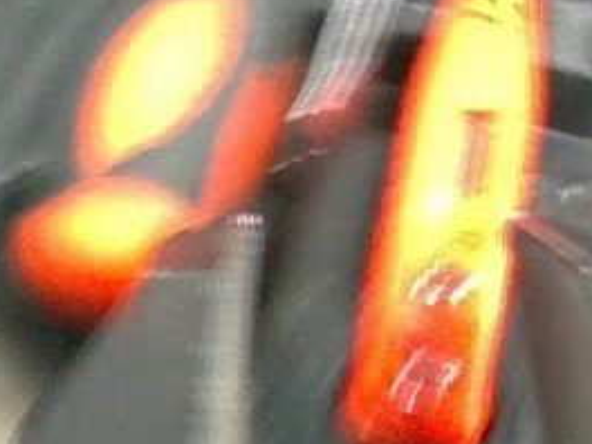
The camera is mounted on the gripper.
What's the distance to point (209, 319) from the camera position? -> About 7 cm
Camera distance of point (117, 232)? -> About 11 cm
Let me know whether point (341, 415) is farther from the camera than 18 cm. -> No
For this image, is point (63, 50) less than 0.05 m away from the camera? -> No
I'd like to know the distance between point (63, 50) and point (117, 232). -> About 3 cm
